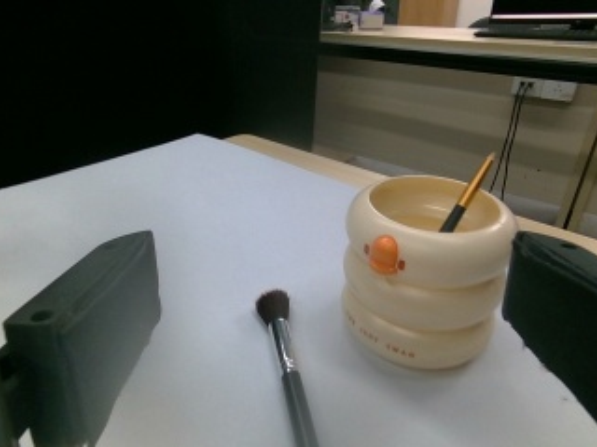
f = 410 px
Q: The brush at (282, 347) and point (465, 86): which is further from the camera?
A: point (465, 86)
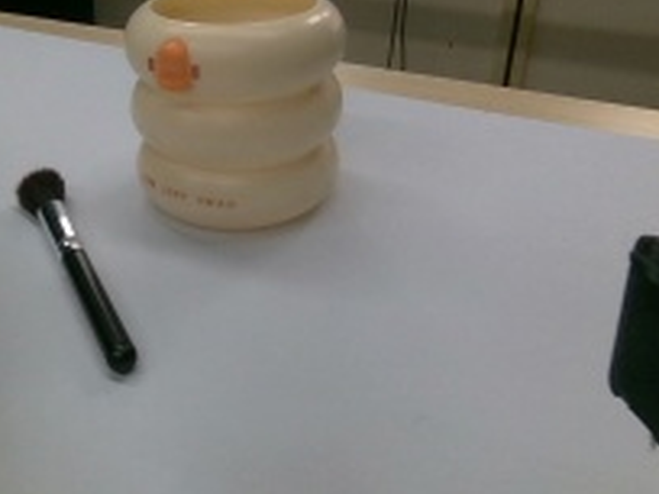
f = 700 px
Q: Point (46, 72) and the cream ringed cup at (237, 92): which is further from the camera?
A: point (46, 72)
